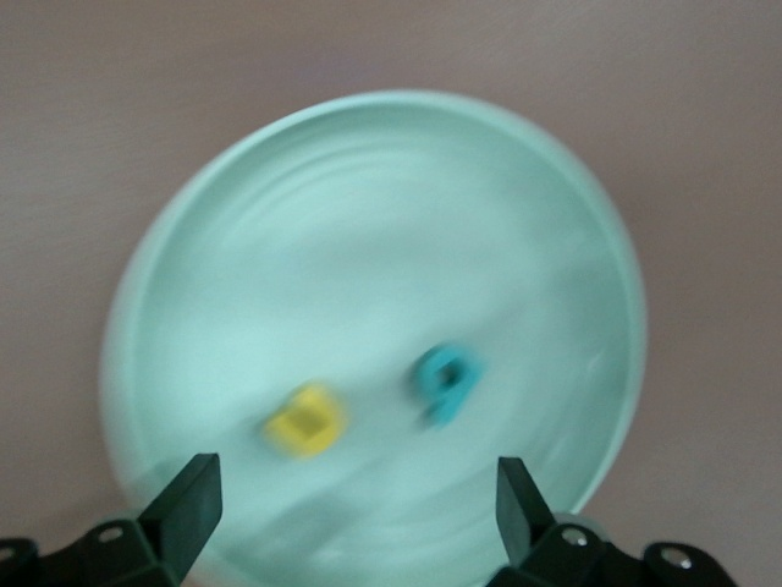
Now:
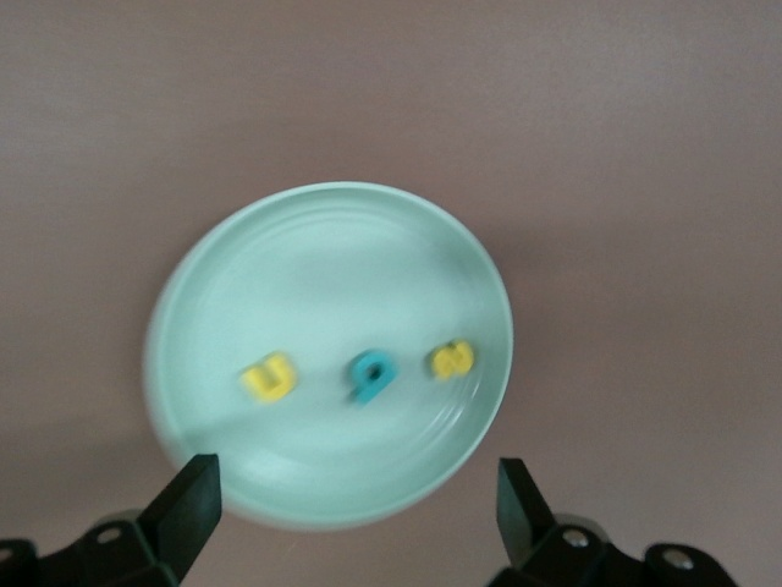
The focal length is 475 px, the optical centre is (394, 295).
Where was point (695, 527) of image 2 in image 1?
out of view
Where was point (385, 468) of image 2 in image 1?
hidden
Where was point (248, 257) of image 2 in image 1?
[229, 248]
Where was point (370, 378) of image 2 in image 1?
[448, 383]
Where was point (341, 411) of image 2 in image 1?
[418, 441]
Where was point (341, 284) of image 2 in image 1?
[375, 258]
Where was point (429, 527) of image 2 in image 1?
hidden
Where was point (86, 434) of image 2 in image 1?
hidden
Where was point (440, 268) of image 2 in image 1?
[512, 200]
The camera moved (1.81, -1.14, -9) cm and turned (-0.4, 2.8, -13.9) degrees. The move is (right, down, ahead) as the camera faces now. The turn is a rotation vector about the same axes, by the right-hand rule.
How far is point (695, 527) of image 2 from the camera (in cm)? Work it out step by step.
Same point in image 1: out of view, so can't triangulate
Depth ≈ 39.8 cm
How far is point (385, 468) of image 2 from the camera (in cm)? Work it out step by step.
Same point in image 1: hidden, so can't triangulate
Depth ≈ 30.0 cm
